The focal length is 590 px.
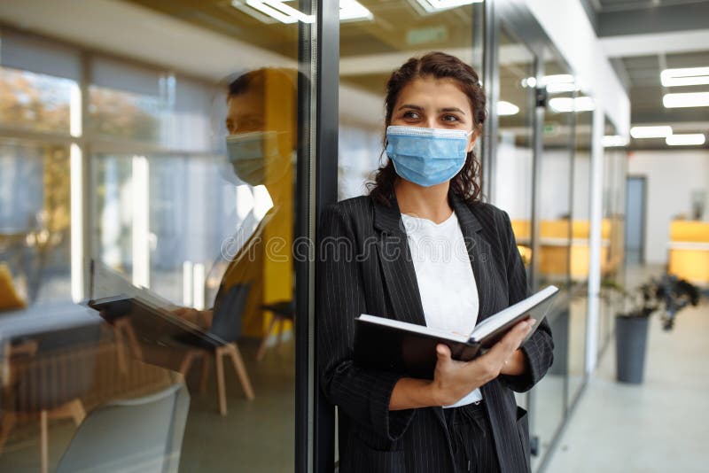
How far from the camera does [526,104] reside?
127 inches

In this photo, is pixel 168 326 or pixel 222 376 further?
pixel 222 376

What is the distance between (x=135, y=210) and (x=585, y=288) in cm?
568

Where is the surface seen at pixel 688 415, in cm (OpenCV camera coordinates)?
(267, 144, 474)

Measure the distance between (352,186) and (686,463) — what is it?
3.47 meters

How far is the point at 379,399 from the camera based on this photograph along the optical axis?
1093mm

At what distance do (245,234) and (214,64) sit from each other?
5915 millimetres

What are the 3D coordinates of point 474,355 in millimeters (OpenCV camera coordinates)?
(208, 206, 1024)

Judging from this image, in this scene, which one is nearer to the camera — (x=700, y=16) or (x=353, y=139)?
(x=353, y=139)

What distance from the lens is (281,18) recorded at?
144 cm

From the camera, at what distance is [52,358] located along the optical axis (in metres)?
4.73

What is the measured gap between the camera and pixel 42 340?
16.6 feet

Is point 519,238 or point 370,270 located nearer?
point 370,270

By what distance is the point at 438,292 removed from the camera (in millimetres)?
1249

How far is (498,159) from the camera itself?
8.81 ft

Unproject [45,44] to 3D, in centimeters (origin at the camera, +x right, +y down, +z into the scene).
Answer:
(-340, -211, 651)

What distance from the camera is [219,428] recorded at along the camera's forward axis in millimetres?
1575

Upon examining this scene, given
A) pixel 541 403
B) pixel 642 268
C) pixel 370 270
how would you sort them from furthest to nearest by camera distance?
1. pixel 642 268
2. pixel 541 403
3. pixel 370 270

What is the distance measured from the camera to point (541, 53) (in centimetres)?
335

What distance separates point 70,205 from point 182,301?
6944 mm

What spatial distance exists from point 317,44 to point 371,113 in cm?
70

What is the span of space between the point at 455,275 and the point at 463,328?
11cm

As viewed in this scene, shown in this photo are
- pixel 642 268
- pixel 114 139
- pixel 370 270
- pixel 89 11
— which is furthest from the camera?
pixel 642 268
